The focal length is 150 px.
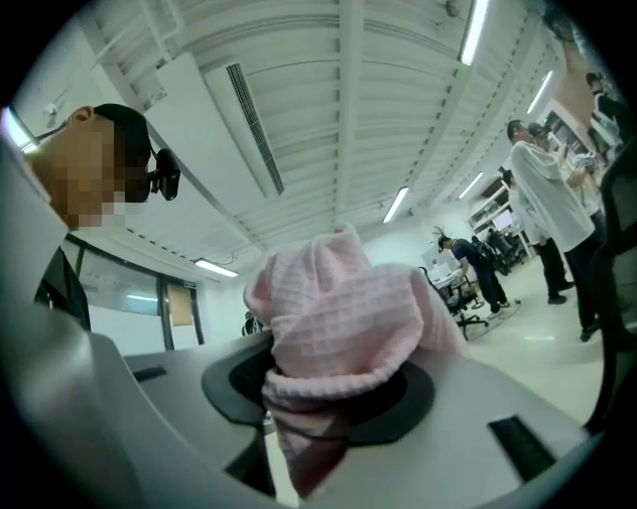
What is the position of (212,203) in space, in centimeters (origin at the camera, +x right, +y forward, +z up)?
(-136.5, 166.9, 65.8)

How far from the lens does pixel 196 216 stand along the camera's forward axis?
1.87 metres

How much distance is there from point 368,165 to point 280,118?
156.7 centimetres

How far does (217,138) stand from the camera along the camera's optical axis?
934mm

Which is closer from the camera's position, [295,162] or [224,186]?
[224,186]

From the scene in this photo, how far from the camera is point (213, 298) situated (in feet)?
10.83

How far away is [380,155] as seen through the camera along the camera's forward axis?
81.74 inches

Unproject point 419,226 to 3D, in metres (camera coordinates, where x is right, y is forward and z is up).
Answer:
(3.105, 4.140, 0.857)

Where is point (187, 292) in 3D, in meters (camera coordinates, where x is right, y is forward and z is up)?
(-3.028, 2.854, -0.902)

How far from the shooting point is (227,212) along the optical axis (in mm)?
2025

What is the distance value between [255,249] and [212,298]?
71.40 inches

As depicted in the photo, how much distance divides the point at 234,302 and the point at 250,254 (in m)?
1.47

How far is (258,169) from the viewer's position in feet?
4.60

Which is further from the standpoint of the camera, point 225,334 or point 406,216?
point 406,216

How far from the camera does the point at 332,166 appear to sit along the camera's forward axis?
6.694 ft

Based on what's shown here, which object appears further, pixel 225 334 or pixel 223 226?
pixel 225 334

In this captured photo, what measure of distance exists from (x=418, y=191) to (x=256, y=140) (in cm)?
409.9

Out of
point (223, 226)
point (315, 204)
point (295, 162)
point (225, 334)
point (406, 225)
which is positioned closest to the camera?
point (295, 162)

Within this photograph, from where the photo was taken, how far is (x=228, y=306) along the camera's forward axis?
12.007ft

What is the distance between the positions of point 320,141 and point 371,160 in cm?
98.2

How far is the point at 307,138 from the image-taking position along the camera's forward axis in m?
1.52

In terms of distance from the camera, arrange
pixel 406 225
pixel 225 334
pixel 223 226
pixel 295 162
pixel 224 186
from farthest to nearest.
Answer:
1. pixel 406 225
2. pixel 225 334
3. pixel 223 226
4. pixel 295 162
5. pixel 224 186

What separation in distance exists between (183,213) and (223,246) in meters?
1.19
